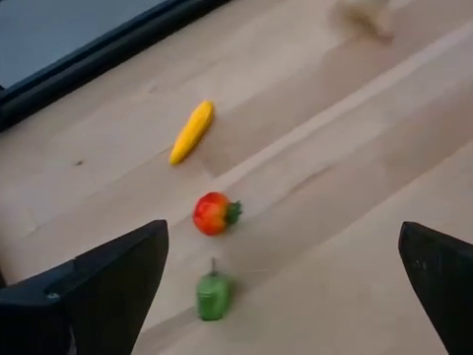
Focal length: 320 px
To grasp the small red tomato at (216, 213), what opening width is needed in cm? Round it.
3 centimeters.
How far does the small red tomato at (216, 213) lie from the point of view of this shot?
A: 24 centimeters B: 94 centimeters C: 47 centimeters
A: 24 centimeters
